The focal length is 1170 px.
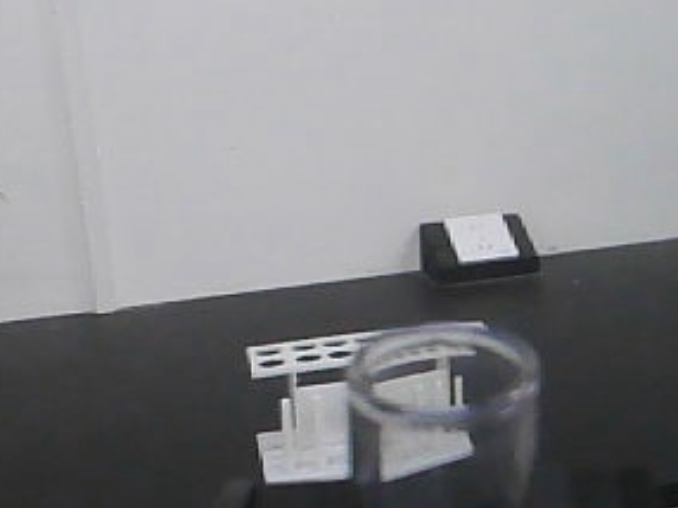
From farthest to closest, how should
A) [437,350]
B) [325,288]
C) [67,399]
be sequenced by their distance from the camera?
[325,288] > [67,399] > [437,350]

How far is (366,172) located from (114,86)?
34.1cm

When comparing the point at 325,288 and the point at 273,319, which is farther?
the point at 325,288

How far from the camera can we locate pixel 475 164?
1.61 m

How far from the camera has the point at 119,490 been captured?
1.00m

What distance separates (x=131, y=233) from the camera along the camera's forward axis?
152.7 centimetres

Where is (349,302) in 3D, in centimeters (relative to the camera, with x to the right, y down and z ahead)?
(1.4, 6.3, 150.0)

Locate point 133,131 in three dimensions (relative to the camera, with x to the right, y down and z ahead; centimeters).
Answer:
(-25.5, -15.3, 149.8)

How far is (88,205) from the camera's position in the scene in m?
1.50

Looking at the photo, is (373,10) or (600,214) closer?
(373,10)

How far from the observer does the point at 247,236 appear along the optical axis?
156.2cm

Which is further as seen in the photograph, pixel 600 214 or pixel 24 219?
pixel 600 214

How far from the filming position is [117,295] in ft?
5.06

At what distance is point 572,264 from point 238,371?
0.55 meters

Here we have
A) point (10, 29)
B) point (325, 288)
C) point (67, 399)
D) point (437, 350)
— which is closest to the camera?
point (437, 350)

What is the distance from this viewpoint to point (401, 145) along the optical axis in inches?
62.22

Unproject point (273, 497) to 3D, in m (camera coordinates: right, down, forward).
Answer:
(-0.006, 0.022, 0.105)

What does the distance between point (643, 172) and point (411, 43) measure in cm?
39.7

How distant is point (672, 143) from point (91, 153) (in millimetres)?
808

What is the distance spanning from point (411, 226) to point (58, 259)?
1.526ft

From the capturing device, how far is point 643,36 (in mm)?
1619

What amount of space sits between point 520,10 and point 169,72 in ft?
1.55

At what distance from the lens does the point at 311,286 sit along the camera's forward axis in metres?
1.59
